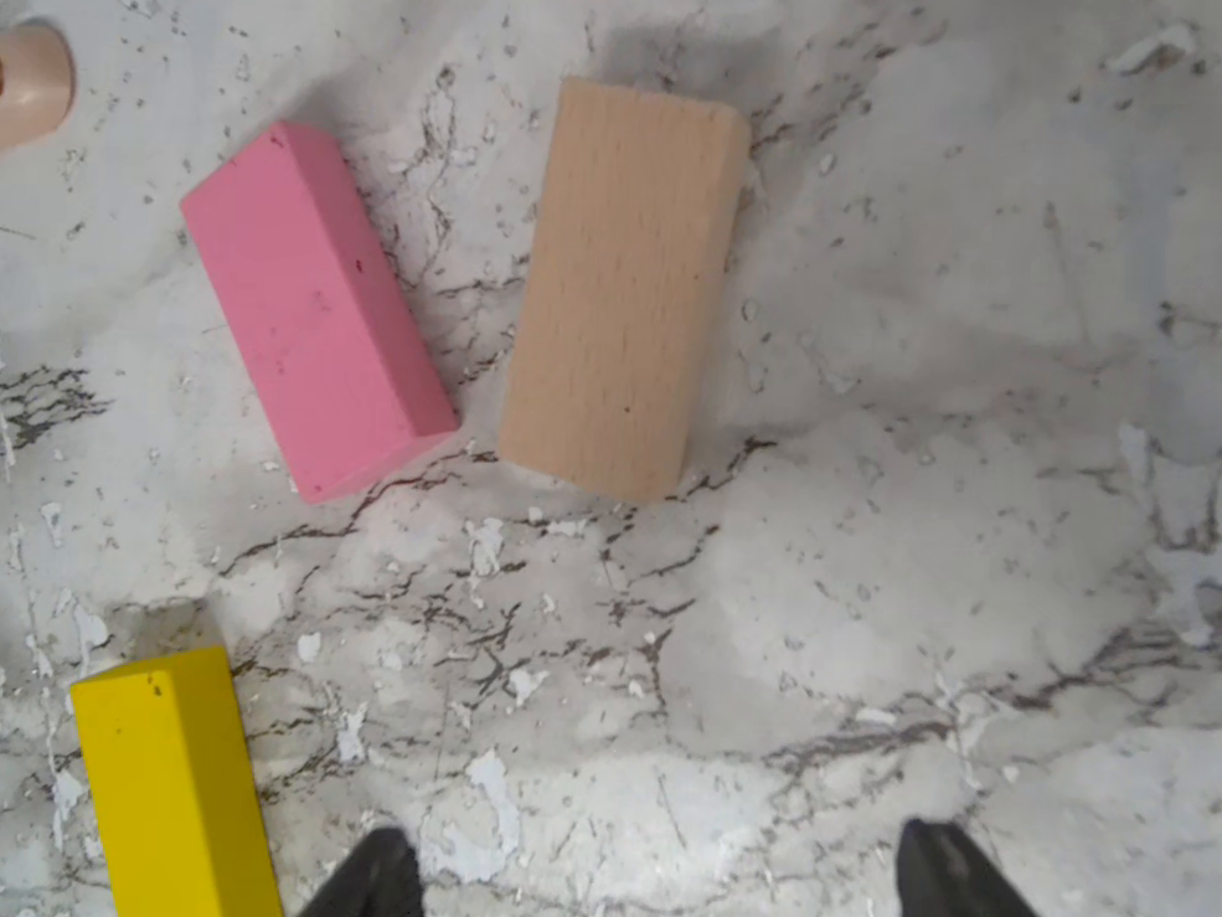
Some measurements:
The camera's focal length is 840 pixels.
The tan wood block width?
3.2 centimetres
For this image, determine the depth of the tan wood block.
13.3 centimetres
